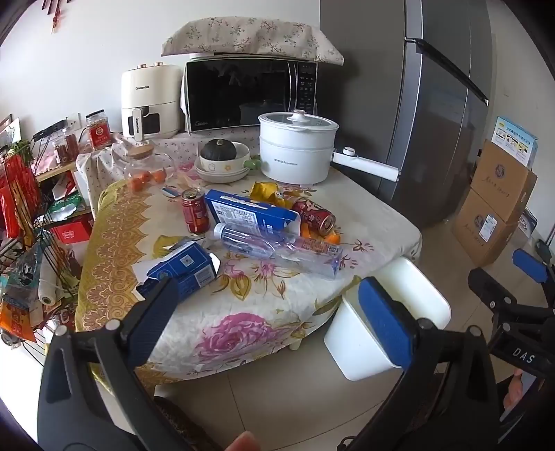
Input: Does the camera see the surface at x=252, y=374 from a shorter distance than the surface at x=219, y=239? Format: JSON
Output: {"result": false}
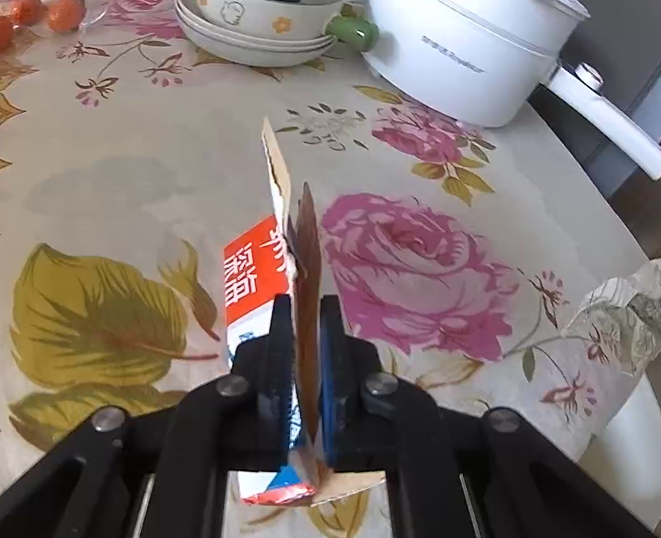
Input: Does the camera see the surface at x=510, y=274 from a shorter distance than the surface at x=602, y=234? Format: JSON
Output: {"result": true}
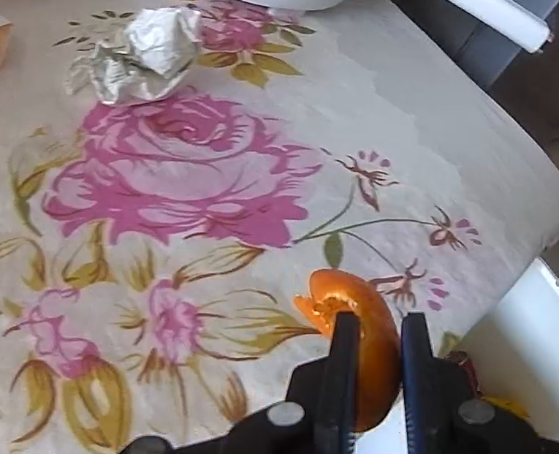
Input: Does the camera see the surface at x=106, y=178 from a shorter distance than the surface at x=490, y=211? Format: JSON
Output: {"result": true}
